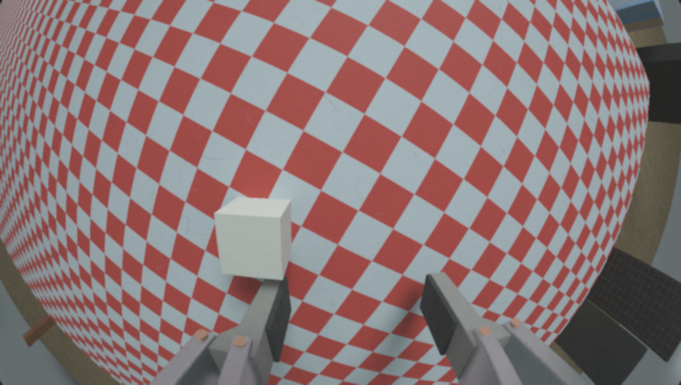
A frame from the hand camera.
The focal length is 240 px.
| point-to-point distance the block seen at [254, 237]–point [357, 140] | 6.1 centimetres |
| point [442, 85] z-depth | 10.3 centimetres |
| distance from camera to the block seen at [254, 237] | 8.7 centimetres |
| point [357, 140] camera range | 10.7 centimetres |
